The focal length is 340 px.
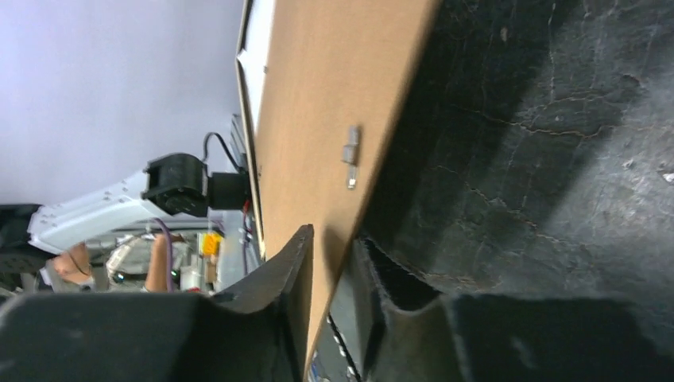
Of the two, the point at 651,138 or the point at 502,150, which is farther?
the point at 502,150

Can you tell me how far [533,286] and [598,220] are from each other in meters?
0.033

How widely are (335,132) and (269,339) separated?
4.54 inches

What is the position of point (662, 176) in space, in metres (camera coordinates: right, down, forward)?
(0.089, -0.004, 0.093)

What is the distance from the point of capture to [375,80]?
0.389ft

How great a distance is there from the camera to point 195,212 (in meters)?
0.514

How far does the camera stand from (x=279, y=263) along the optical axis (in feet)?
0.318

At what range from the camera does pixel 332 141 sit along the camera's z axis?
0.512ft

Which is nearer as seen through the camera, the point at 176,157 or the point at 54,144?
the point at 176,157

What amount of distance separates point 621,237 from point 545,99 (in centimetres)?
5.2

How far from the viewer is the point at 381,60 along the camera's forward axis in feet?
0.377

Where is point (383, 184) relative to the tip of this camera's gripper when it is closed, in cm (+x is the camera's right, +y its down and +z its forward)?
(3.2, -2.2, 6.9)

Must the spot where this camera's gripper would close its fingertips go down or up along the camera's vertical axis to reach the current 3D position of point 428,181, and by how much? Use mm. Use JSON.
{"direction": "up", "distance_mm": 22}

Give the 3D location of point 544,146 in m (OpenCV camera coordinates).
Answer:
(0.075, -0.016, 0.123)

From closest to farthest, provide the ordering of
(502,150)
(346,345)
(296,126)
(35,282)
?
1. (502,150)
2. (296,126)
3. (346,345)
4. (35,282)

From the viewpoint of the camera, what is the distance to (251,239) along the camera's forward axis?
56.7 centimetres

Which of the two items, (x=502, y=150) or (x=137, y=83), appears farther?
(x=137, y=83)

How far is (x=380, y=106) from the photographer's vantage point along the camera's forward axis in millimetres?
114

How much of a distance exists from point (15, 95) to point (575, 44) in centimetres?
88.4

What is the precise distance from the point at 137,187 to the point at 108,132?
337 millimetres

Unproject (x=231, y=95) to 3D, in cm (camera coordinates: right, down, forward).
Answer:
(-23.8, -22.1, 78.8)

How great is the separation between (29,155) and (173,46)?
372mm

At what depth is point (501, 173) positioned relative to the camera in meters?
0.139

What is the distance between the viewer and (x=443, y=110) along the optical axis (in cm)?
17.1

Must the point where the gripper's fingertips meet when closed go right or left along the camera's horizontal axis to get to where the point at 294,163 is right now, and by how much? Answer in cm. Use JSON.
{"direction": "left", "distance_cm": 2.5}

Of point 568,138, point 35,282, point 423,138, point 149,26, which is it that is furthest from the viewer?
point 149,26

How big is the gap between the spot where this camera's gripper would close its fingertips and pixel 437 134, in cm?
7.5
